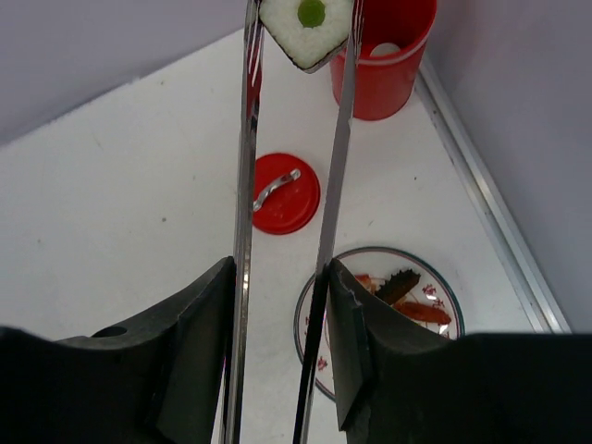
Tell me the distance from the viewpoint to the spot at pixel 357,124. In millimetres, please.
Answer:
487
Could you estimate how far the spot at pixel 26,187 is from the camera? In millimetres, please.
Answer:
562
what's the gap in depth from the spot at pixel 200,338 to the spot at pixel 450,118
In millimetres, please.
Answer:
390
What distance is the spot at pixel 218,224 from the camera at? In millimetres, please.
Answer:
504
